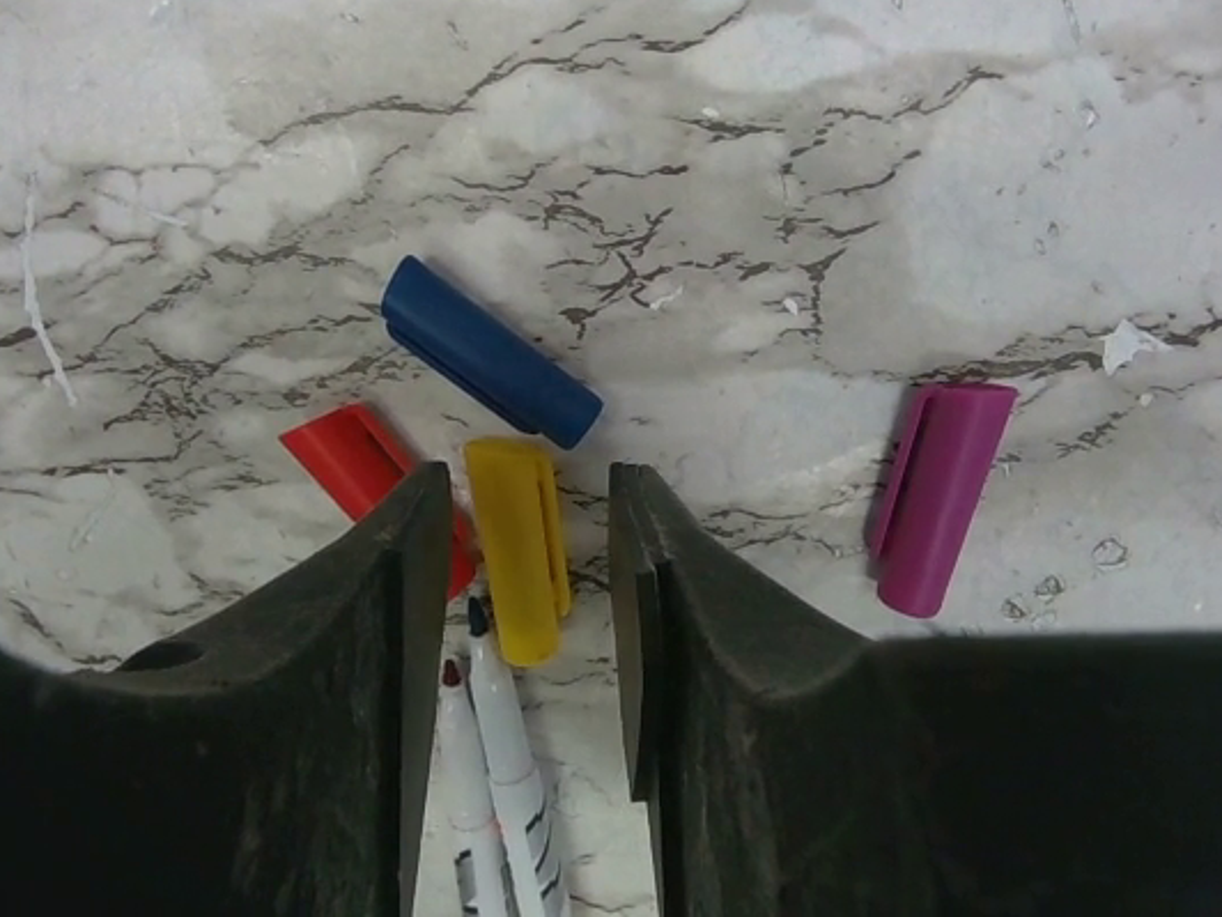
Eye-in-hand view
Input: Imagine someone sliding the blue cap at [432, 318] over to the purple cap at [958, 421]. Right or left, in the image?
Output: right
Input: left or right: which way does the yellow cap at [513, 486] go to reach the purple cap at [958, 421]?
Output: right
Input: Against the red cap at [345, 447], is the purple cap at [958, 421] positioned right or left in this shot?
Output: right
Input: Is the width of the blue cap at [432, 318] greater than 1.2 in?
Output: no
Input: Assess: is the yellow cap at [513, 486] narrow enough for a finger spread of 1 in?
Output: yes
